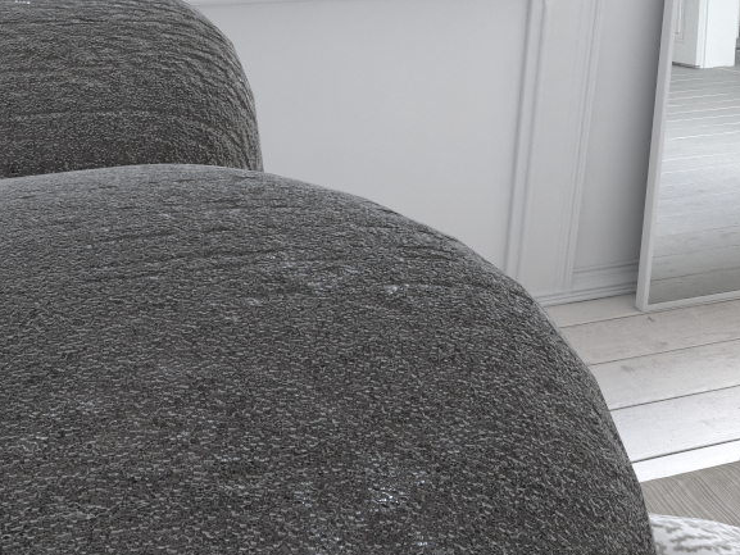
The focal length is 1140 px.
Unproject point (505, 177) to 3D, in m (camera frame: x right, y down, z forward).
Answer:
(0.31, -0.23, 2.59)

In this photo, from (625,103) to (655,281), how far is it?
431 millimetres

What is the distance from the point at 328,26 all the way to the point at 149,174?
2141 millimetres

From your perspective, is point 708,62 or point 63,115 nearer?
point 63,115

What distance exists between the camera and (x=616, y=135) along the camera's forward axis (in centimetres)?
266

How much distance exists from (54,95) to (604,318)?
8.32 feet

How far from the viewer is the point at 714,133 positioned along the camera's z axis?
2636mm

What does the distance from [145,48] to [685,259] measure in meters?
2.59

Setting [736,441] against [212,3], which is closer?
[212,3]

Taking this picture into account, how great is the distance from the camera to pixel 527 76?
2.49 m

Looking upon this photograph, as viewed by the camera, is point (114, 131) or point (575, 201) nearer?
point (114, 131)

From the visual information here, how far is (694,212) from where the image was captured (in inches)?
106

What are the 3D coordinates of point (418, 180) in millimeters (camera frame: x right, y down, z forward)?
(107, -216, 2513)

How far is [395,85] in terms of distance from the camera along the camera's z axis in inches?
94.3

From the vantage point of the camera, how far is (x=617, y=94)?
2613 millimetres

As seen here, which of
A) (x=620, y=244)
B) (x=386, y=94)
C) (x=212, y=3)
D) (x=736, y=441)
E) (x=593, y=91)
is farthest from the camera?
(x=620, y=244)

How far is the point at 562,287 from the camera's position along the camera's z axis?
2.76 metres

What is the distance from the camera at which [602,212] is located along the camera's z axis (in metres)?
2.74

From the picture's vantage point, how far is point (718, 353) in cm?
257

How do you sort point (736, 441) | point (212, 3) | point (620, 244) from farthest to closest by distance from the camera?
point (620, 244)
point (736, 441)
point (212, 3)

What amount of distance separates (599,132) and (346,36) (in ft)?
2.24

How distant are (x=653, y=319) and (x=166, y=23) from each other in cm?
252

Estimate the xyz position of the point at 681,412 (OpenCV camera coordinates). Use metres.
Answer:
(0.63, 0.27, 2.34)
